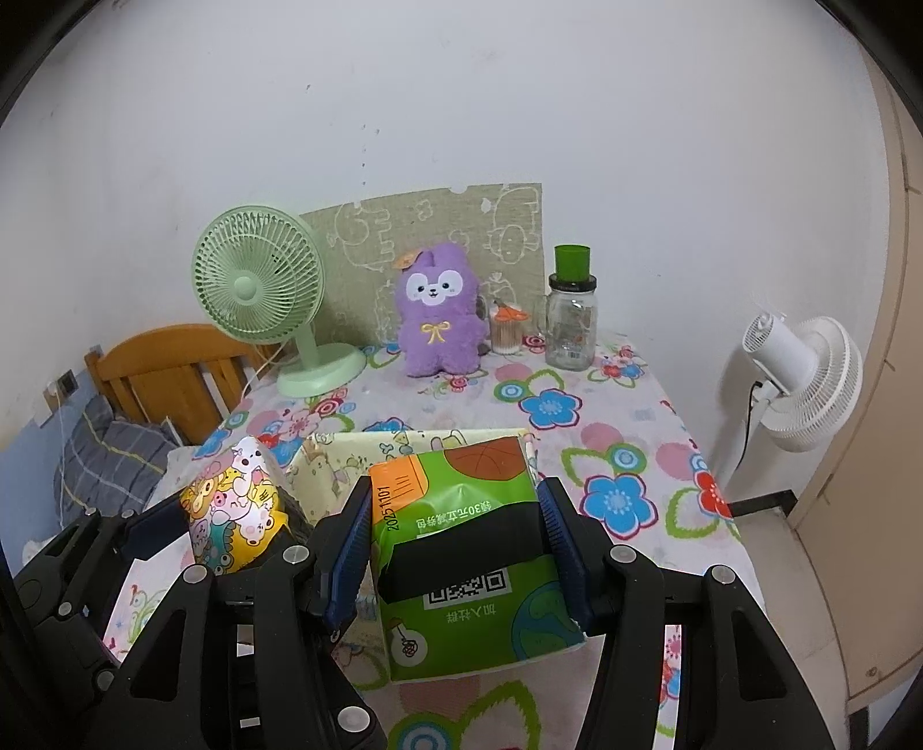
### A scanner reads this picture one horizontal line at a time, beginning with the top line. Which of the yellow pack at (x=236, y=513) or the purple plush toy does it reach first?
the purple plush toy

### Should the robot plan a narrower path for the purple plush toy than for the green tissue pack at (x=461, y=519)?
no

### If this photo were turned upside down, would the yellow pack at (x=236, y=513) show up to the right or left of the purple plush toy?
right

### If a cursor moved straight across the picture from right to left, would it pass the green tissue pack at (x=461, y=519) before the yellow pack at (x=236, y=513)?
yes

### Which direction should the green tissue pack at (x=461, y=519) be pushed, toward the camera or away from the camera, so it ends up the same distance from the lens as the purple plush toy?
away from the camera

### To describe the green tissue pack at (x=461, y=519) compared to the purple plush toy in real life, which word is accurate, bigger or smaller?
smaller

